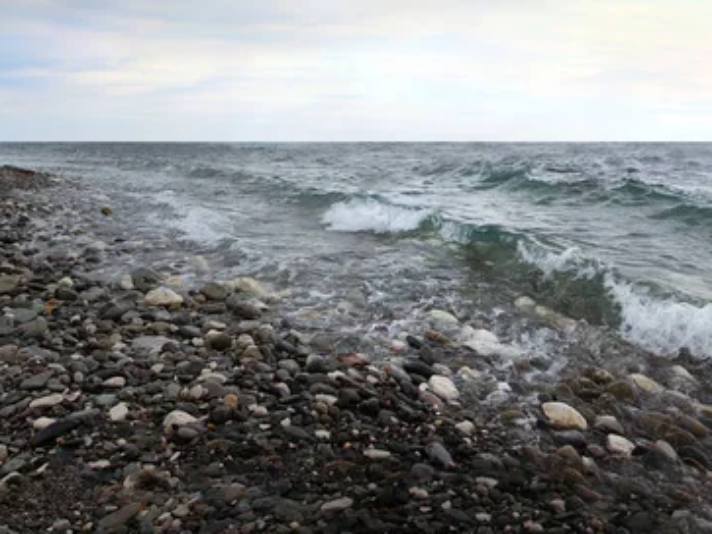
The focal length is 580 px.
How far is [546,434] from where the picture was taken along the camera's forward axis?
3.64 meters

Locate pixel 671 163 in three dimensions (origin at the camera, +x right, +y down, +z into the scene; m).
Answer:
(15.25, -4.97, 26.89)

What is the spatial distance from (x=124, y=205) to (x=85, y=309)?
8.89m

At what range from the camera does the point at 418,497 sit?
293 centimetres

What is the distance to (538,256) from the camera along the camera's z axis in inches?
310

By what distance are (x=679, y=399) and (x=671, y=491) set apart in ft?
4.40

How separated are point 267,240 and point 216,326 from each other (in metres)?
4.94

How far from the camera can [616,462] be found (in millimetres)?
3400

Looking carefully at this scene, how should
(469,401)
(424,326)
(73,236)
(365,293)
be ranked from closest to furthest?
1. (469,401)
2. (424,326)
3. (365,293)
4. (73,236)

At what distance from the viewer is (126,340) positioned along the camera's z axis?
16.0 ft

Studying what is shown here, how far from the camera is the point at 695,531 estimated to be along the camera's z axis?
2812 mm

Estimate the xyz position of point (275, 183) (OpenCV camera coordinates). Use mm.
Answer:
(-2518, -2655, 18795)

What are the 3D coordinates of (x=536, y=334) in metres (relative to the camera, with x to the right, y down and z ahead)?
(1.74, 0.65, 5.46)

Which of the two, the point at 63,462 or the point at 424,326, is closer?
the point at 63,462

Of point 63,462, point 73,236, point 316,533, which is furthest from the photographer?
point 73,236

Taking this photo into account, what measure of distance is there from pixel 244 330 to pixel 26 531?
2.55m

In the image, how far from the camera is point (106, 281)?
6.79 m

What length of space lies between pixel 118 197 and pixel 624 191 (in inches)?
517

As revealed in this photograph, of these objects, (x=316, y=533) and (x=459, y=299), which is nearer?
(x=316, y=533)

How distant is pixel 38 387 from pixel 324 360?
1906mm

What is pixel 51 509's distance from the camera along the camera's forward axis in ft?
9.47

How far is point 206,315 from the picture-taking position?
18.7ft

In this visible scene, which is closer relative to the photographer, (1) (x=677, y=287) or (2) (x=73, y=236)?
(1) (x=677, y=287)
